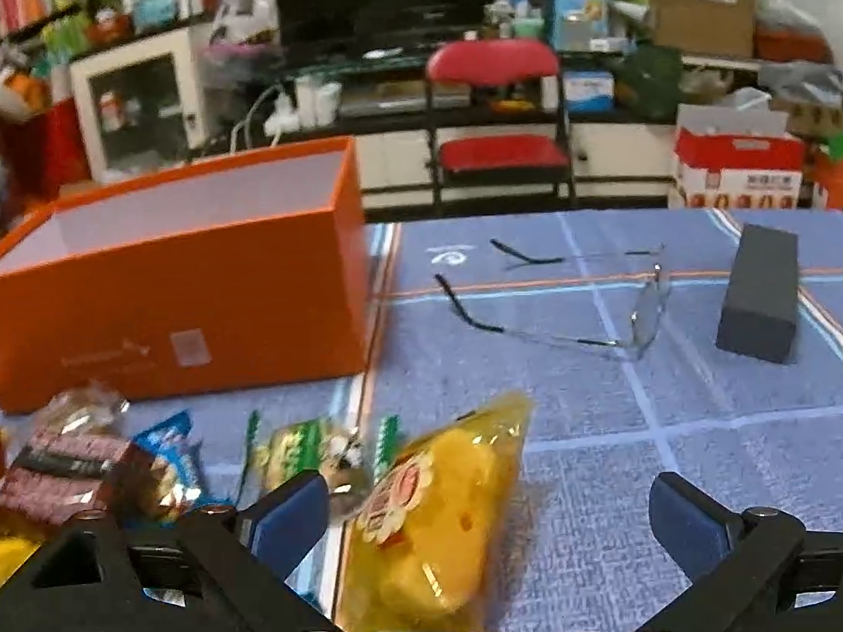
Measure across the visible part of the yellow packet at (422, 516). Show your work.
Physical span ≈ 5.0 cm
Edges: (365, 503), (499, 534)
Span in the image = √((499 − 365)² + (534 − 503)²) = 138 px
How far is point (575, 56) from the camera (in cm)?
141.6
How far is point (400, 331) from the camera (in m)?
0.372
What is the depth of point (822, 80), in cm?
134.9
